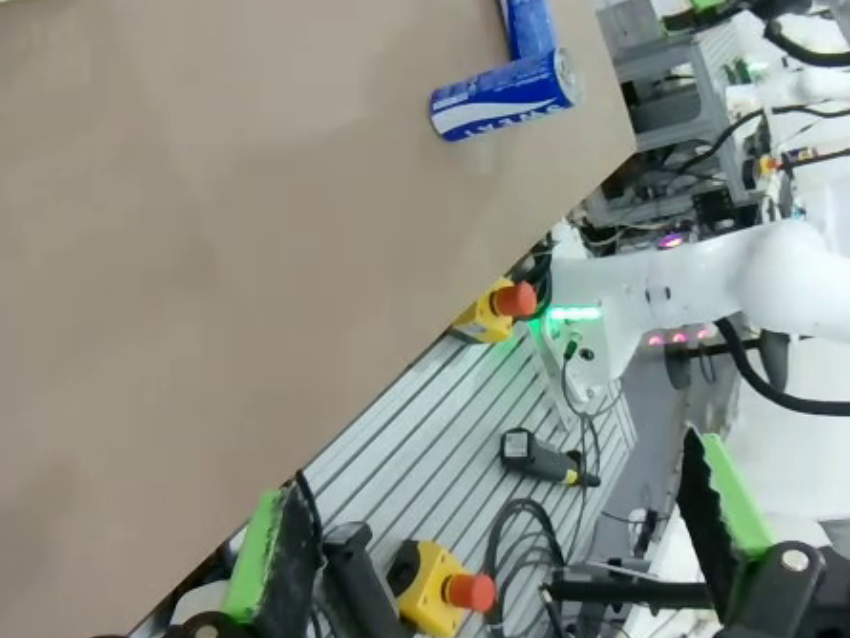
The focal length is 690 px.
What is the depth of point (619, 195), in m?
3.221
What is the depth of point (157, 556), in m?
0.349
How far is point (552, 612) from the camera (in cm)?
91.8
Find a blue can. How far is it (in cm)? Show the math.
Position in the image: (524, 90)
Opposite edges: (495, 71), (511, 124)
Size in the image = sqrt((511 - 495)^2 + (124 - 71)^2) = 55 px
Physical size: about 4.8 cm
Depth = focal length * physical size / size in the image = 690 * 4.8 / 55 = 60.2 cm
